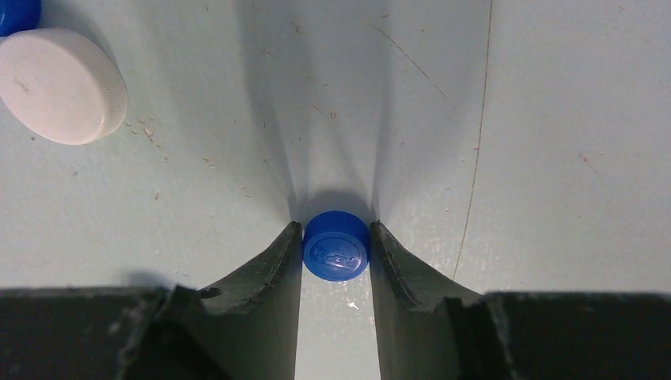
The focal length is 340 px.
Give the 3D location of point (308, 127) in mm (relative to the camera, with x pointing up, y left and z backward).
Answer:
(24, 11, -130)

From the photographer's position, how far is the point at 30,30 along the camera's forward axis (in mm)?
113

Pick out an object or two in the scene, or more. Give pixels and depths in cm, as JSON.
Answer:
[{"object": "white cap", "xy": [62, 86], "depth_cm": 11.7}, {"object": "small blue bottle cap", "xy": [335, 246], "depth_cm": 13.9}]

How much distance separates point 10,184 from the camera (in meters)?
0.152

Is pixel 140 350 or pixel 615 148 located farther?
pixel 615 148

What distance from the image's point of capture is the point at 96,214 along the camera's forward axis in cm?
15.7

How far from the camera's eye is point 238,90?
0.411ft

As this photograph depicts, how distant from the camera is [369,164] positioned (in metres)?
0.136

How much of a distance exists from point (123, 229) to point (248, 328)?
13.0 cm

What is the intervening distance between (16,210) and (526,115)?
22.6 cm

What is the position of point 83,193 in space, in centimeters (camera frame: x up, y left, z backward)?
(-0.1, 11.5, -15.2)

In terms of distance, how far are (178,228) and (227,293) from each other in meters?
0.095

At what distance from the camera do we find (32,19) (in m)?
0.114

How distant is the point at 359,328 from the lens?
0.602 ft

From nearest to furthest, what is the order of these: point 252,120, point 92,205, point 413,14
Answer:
1. point 413,14
2. point 252,120
3. point 92,205

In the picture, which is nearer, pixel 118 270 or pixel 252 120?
pixel 252 120

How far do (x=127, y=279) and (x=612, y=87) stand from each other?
0.229 m

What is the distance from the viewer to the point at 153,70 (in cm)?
12.3
